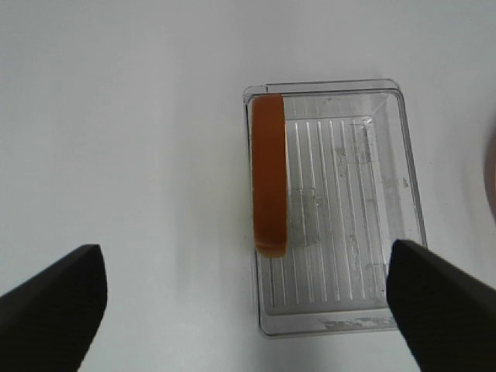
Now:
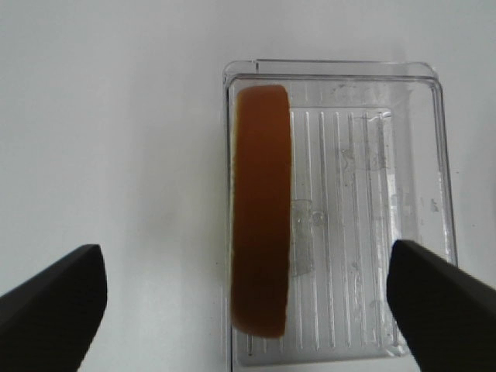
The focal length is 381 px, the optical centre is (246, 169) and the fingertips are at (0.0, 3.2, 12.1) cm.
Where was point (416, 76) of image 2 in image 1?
[383, 88]
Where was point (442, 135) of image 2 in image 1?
[406, 130]
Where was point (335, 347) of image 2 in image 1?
[339, 300]
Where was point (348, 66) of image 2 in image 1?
[334, 85]
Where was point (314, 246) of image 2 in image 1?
[318, 222]
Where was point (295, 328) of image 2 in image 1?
[308, 285]
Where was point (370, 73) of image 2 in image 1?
[350, 88]
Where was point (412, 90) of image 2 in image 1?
[386, 100]
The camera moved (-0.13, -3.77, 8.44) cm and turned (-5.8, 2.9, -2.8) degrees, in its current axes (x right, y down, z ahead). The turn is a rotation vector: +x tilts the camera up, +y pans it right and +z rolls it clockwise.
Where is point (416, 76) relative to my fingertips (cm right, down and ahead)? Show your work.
Same point in image 1: (383, 88)
Lens distortion: small
Without the rotation = (383, 88) rotated by (5.8, -2.9, 2.8) degrees = (370, 55)
Parallax in x = 370 - 416 = -46 px
Pixels from centre = 370 - 246 = 124 px
Depth = (focal length × move right - pixels from centre × move ahead) / parallax = (381 × (-0.13) - 124 × 8.44) / (-46) = (-49.53 - 1046.56) / (-46) = -1096.09 / (-46) = 23.8 cm
Right of the camera ≈ 10.5 cm
Down from the camera ≈ -5.8 cm
Offset = (right, down, depth) - fingertips = (10.5, -5.8, 23.8) - (0.0, 3.2, 12.1) = (10.5, -9.0, 11.7) cm
Between the fingers? no
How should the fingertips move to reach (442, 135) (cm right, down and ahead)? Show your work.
Same point in image 1: (406, 130)
Lens distortion: small
Without the rotation = (406, 130) rotated by (5.8, -2.9, 2.8) degrees = (389, 99)
Parallax in x = 389 - 442 = -53 px
Pixels from centre = 389 - 246 = 143 px
Depth = (focal length × move right - pixels from centre × move ahead) / parallax = (381 × (-0.13) - 143 × 8.44) / (-53) = (-49.53 - 1206.92) / (-53) = -1256.45 / (-53) = 23.7 cm
Right of the camera = (x - centre x) × depth / focal length = (442 - 246) × 23.7 / 381 = 12.2 cm
Down from the camera = (y - centre y) × depth / focal length = (135 - 169) × 23.7 / 381 = -2.1 cm
Offset = (right, down, depth) - fingertips = (12.2, -2.1, 23.7) - (0.0, 3.2, 12.1) = (12.2, -5.3, 11.6) cm
Between the fingers? no
